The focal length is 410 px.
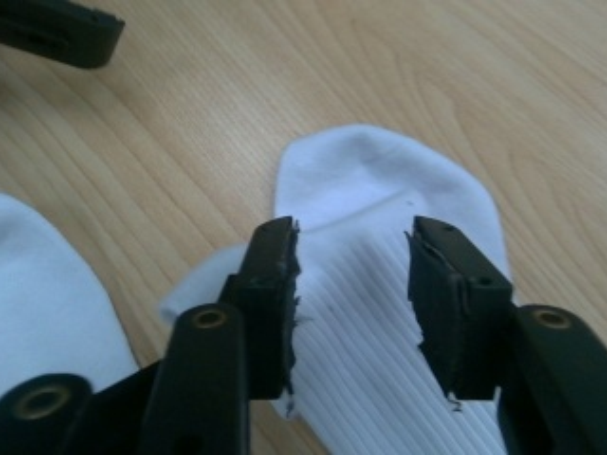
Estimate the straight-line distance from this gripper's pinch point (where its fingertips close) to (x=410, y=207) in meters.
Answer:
0.05

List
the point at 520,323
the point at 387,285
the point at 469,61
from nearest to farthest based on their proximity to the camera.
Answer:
the point at 520,323
the point at 387,285
the point at 469,61

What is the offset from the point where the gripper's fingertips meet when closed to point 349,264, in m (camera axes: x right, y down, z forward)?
(0.003, 0.006, 0.025)

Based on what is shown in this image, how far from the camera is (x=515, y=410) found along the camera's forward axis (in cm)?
6.7

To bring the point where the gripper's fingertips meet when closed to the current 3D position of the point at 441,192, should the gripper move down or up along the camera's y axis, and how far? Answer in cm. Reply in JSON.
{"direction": "up", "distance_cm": 2.0}

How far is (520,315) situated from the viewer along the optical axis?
0.07m

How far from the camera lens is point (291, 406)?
0.14m

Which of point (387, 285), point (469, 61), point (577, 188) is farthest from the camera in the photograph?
point (469, 61)

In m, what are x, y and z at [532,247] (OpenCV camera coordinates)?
(0.086, 0.007, 0.151)

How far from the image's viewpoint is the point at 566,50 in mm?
181

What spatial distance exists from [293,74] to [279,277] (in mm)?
130

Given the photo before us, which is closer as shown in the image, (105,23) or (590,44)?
(105,23)

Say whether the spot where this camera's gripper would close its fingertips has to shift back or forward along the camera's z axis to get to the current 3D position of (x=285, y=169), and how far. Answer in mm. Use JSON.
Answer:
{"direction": "forward", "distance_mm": 49}

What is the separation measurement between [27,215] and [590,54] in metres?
0.24

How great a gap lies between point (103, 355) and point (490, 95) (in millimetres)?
182

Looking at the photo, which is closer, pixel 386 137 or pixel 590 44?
pixel 386 137

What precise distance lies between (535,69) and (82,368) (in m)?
0.22

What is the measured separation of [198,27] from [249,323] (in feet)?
0.55

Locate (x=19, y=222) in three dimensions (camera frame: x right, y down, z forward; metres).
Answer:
(-0.099, -0.002, 0.147)

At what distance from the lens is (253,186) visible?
0.16 meters

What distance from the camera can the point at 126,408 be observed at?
0.06 metres

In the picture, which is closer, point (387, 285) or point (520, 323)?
point (520, 323)

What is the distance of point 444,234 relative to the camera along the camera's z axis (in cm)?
9.2

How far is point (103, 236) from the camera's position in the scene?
16.0 cm

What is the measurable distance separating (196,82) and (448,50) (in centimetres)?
11.4

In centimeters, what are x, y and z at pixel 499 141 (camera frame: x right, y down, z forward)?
(8.1, -3.6, 16.7)

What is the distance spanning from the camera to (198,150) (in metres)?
0.17
